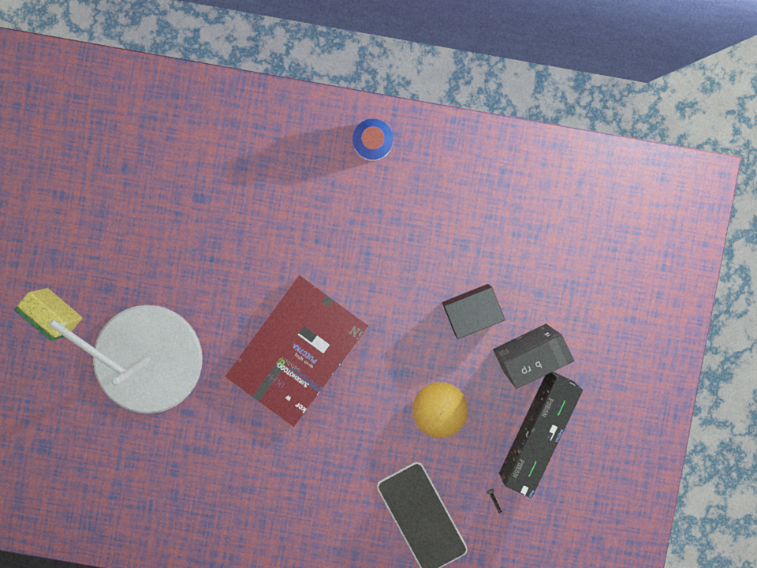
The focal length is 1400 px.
camera to pixel (576, 192) distance pls
In feet, please. Number only.
6.5
Is the sponge at (46, 312) nearer than 8 feet to the camera or not?
Yes
i need the depth for the box at (539, 433)
In feet, please. Number only.
6.3
